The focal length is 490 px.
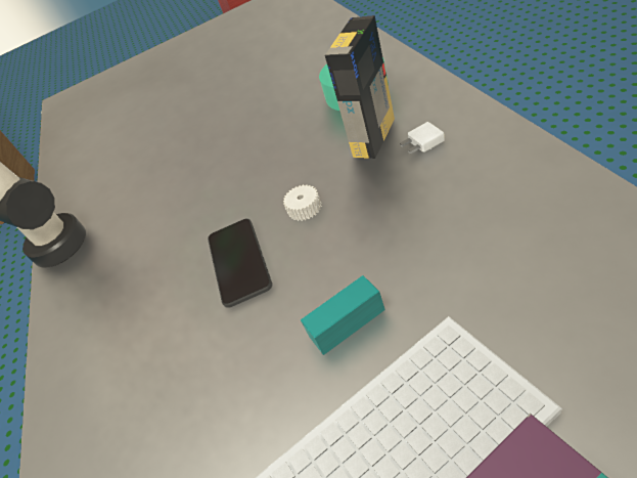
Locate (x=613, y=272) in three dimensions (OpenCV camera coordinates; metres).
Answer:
(0.303, 0.034, 0.523)

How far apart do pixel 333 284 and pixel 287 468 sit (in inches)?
8.70

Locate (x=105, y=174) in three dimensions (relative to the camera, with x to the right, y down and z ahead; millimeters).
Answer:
(-415, -126, 928)

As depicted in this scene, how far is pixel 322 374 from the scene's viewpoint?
20.92 inches

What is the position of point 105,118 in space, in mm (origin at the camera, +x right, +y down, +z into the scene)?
(-490, -278, 1094)

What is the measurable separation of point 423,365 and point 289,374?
14.6 centimetres

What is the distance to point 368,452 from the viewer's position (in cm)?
45.0

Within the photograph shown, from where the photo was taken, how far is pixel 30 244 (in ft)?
2.556

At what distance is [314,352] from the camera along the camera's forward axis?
0.551m

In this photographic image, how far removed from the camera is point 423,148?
717mm

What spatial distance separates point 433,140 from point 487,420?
405mm

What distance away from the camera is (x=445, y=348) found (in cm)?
49.8

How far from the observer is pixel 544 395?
44.8cm

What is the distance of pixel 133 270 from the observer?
0.722 meters

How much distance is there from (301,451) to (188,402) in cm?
15.6

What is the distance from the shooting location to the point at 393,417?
465 mm

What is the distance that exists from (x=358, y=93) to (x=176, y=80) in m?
0.629

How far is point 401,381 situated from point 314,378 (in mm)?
97
